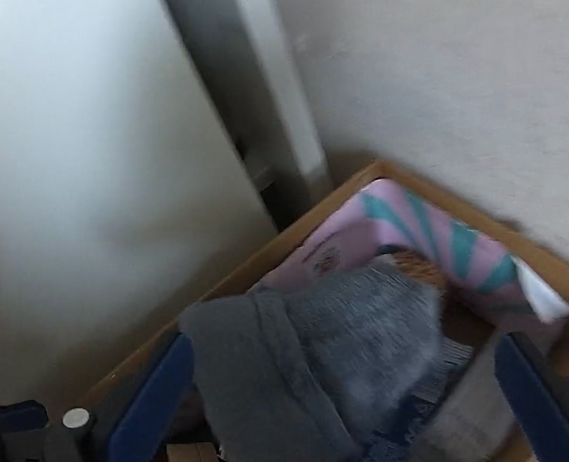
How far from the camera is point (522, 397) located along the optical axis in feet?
0.263

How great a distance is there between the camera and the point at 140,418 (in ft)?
0.266

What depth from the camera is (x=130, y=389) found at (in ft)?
0.283

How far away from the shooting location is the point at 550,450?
61mm

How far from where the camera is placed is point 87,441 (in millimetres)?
66

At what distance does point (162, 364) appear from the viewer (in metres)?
0.099

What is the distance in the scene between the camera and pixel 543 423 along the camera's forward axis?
6.8 cm

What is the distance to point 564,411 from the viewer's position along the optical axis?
62 mm
